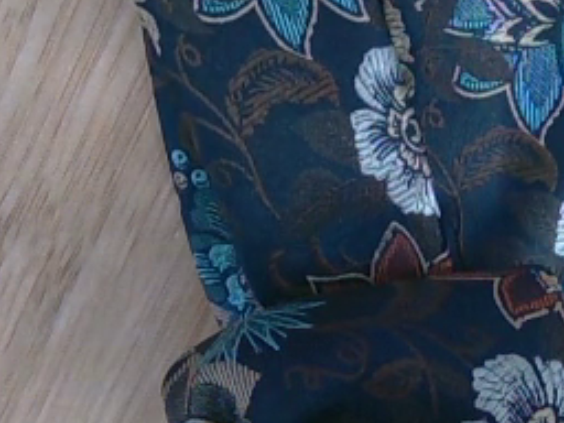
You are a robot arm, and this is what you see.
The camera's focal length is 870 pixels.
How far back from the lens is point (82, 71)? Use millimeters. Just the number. 141
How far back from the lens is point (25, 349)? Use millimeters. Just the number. 152
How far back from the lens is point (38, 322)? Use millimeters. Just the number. 151
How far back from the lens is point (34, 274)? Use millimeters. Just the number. 149
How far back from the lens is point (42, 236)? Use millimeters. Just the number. 147
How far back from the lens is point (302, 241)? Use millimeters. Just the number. 131
